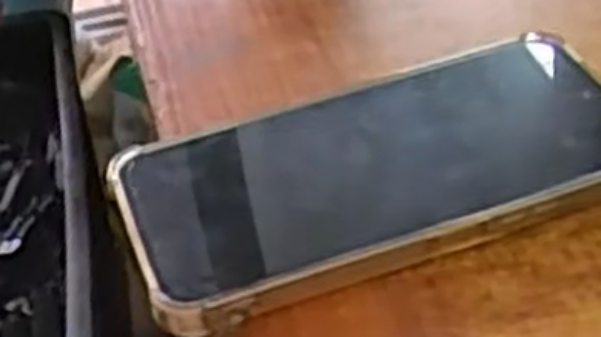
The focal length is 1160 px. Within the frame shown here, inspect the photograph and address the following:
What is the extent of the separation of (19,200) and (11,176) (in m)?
0.04

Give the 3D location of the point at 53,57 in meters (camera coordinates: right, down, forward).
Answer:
(-0.220, -0.098, 1.021)

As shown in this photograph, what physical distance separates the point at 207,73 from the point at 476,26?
0.358ft

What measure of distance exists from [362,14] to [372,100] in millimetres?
82

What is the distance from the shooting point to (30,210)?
2.938 ft

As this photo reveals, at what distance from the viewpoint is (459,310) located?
34.5cm

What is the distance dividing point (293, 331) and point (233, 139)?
0.07 meters

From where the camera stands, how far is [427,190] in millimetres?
375

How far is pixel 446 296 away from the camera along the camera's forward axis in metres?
0.35

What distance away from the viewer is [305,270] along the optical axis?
344 millimetres

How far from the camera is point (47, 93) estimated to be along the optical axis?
102.6 cm

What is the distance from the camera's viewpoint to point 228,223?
36.1 centimetres

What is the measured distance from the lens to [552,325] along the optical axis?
1.113 feet

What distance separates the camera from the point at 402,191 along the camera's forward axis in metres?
0.38

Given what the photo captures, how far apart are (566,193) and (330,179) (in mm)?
74

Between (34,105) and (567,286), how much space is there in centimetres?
74.4

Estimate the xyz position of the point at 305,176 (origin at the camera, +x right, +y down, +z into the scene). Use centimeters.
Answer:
(0.2, 0.2, 37.8)

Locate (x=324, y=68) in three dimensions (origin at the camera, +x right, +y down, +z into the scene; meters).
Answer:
(0.009, -0.039, 0.449)
